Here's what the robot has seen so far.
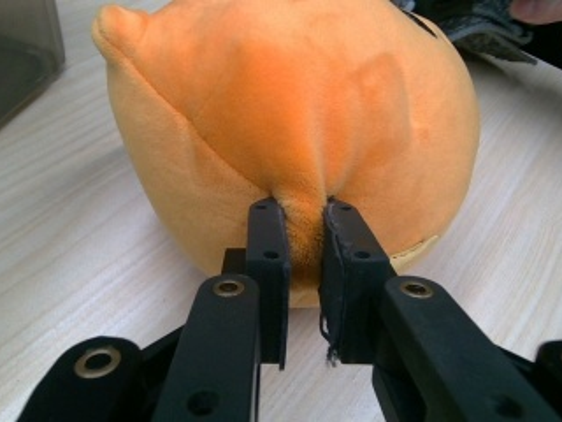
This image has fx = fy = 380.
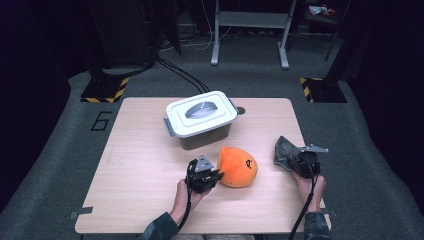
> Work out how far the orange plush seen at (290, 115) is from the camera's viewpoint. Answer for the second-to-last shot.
95 millimeters
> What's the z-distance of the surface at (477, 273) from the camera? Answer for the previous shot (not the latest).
197 millimeters
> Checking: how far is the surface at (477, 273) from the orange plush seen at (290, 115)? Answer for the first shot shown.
151 millimeters
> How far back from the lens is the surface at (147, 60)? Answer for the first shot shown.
104 millimeters
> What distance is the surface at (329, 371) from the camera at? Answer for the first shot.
156 millimeters
